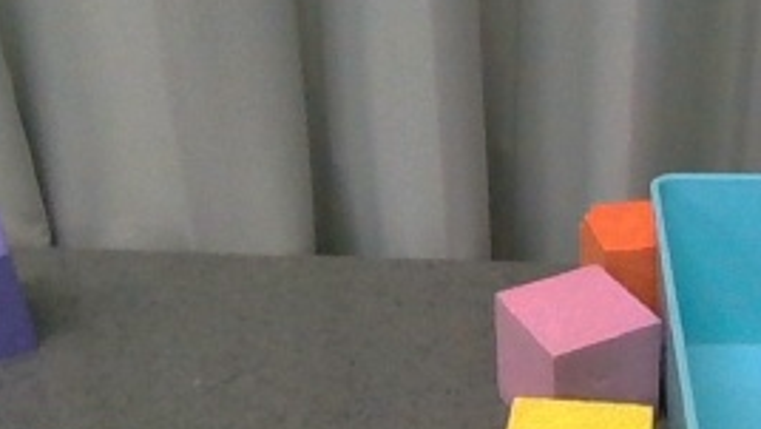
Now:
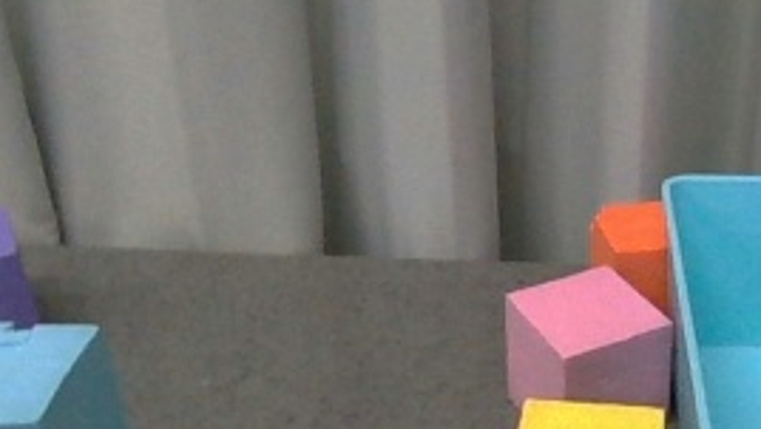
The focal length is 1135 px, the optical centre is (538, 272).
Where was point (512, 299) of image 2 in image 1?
[502, 298]
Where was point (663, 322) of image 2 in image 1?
[652, 320]
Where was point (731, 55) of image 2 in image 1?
[720, 54]
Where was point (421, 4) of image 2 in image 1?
[411, 4]
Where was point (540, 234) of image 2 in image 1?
[531, 231]
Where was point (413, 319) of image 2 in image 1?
[404, 318]
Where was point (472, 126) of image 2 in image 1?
[463, 126]
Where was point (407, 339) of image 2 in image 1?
[398, 338]
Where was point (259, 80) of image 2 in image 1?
[250, 81]
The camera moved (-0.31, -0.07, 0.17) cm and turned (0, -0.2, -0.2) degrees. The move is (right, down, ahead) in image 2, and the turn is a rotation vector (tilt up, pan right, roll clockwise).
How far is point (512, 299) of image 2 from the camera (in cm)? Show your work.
Match in image 1: (502, 298)
Lens distortion: small
Without the rotation = (502, 298) rotated by (0, 0.2, 0.2) degrees = (506, 298)
Parallax in x = 506 - 512 = -6 px, too small to triangulate
Depth by eye ≈ 54.9 cm
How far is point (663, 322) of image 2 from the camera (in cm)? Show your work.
Match in image 1: (652, 320)
Lens distortion: small
Without the rotation = (652, 320) rotated by (0, 0.2, 0.2) degrees = (656, 320)
Parallax in x = 656 - 663 = -7 px, too small to triangulate
Depth by eye ≈ 52.9 cm
